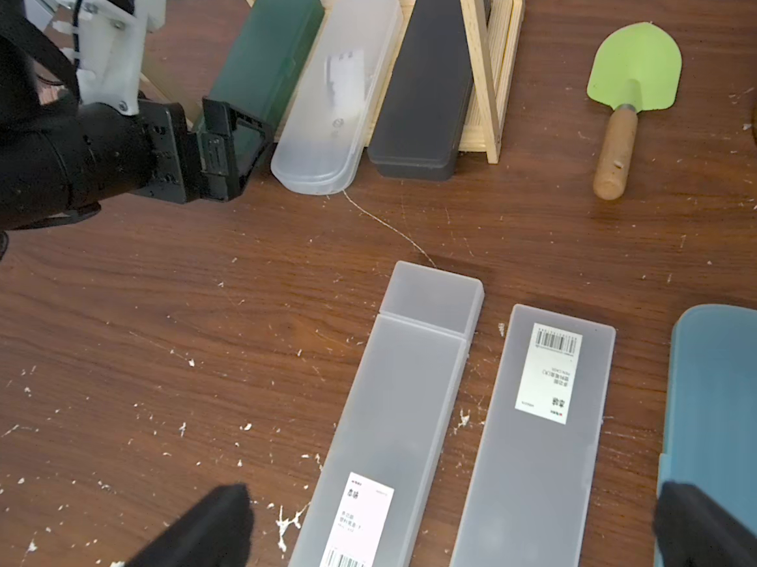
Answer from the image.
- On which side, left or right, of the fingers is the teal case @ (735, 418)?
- right
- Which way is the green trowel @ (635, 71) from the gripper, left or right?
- right
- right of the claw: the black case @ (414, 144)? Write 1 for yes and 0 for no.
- 0
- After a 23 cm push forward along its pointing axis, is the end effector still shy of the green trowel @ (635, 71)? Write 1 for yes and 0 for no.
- 1
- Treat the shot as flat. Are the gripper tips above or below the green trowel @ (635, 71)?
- below
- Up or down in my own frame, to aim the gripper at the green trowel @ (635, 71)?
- up
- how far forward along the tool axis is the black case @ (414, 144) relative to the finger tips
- approx. 30.4 cm
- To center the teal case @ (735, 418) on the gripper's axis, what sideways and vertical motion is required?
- 18.1 cm right; 11.1 cm down
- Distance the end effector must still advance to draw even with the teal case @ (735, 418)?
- approx. 13.8 cm
